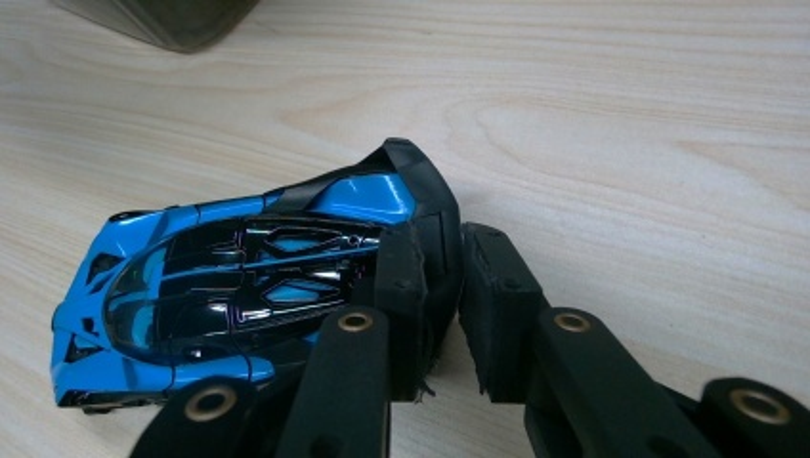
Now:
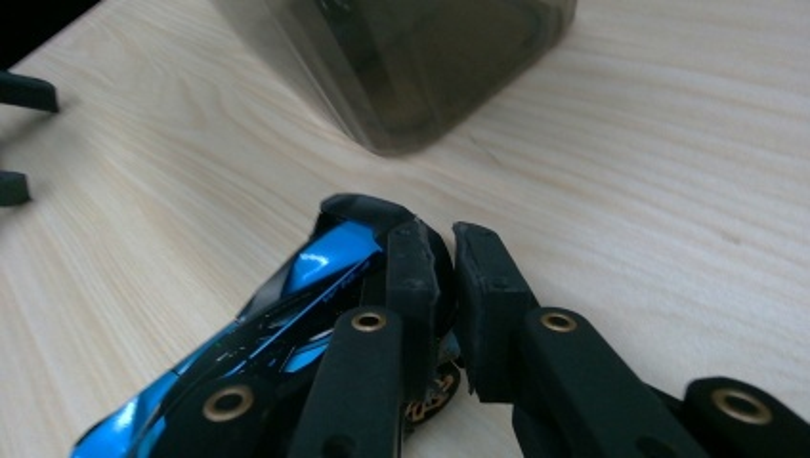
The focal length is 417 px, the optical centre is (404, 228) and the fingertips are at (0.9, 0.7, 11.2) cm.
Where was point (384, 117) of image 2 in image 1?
[186, 24]
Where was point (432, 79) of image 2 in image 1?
out of view
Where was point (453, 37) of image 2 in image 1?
out of view
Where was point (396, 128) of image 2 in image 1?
[197, 29]
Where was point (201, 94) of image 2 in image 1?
[13, 52]
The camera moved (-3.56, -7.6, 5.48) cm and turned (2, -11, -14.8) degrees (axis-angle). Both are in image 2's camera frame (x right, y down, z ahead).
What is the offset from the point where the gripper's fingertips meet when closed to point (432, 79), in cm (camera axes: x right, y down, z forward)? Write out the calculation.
Same point in image 1: out of view, so can't triangulate
Estimated depth ≈ 15.9 cm
Right of the camera = (x − centre x) × depth / focal length = (432 − 404) × 15.9 / 417 = 1.1 cm
Down from the camera = (y − centre y) × depth / focal length = (79 − 228) × 15.9 / 417 = -5.7 cm
From the fingertips = (right, down, depth) − fingertips = (1.1, -5.7, 15.9) − (0.9, 0.7, 11.2) = (0.2, -6.4, 4.7) cm
Between the fingers? no
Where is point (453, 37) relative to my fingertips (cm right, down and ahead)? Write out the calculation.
Same point in image 1: out of view, so can't triangulate
Estimated depth ≈ 15.2 cm
Right of the camera = (x − centre x) × depth / focal length = (453 − 404) × 15.2 / 417 = 1.8 cm
Down from the camera = (y − centre y) × depth / focal length = (37 − 228) × 15.2 / 417 = -7.0 cm
From the fingertips = (right, down, depth) − fingertips = (1.8, -7.0, 15.2) − (0.9, 0.7, 11.2) = (0.9, -7.7, 4.0) cm
Between the fingers? no
